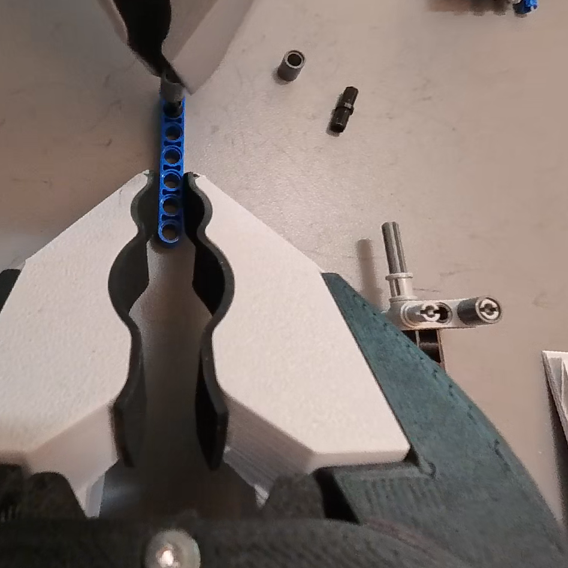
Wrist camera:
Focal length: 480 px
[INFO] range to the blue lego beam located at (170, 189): 14 cm.
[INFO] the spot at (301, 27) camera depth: 17 cm.
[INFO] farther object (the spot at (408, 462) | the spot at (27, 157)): The spot at (27, 157).
